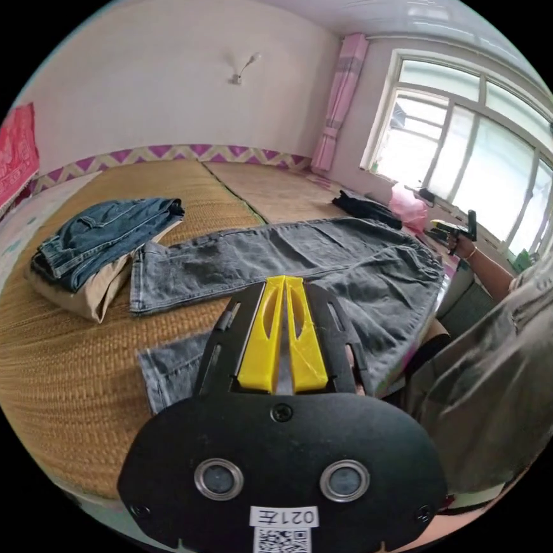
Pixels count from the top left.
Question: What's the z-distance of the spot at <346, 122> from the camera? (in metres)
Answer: 2.19

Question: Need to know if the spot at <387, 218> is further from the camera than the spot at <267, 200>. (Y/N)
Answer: Y

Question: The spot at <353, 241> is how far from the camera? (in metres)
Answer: 0.80

